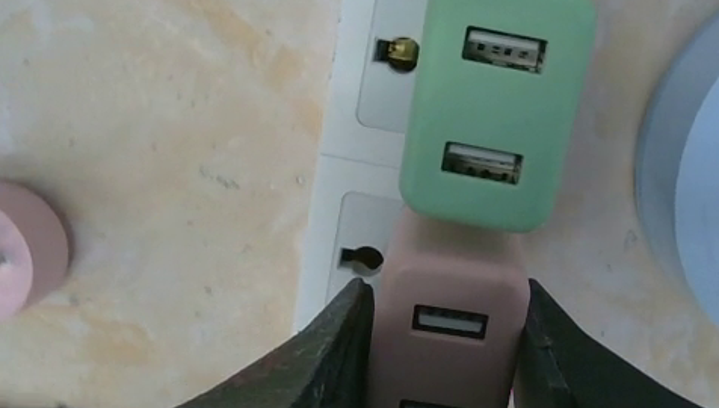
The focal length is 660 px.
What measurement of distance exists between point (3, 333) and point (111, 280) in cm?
3.7

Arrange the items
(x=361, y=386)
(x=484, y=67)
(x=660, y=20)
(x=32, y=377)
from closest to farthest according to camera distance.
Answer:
1. (x=484, y=67)
2. (x=361, y=386)
3. (x=660, y=20)
4. (x=32, y=377)

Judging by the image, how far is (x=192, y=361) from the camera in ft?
0.678

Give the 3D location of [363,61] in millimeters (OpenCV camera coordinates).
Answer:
(1, -32, 147)

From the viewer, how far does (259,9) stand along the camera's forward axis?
173 mm

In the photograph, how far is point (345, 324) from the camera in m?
0.113

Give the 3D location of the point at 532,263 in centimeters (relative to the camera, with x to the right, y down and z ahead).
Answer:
(5.1, 1.8, 18.8)

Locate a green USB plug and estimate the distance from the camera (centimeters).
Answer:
(497, 102), 10.3 centimeters

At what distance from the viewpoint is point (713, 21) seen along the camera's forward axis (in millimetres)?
157

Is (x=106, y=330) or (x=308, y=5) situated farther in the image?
(x=106, y=330)

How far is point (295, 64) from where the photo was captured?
0.578 feet

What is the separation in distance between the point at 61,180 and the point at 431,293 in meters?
0.124

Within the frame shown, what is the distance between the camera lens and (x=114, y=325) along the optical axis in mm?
205

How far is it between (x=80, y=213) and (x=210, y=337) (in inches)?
1.98

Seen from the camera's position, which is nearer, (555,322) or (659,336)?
(555,322)

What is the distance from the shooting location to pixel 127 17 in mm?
177

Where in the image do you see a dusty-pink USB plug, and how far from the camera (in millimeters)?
(444, 358), 114 millimeters

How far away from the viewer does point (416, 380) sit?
0.382ft

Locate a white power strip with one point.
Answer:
(385, 27)
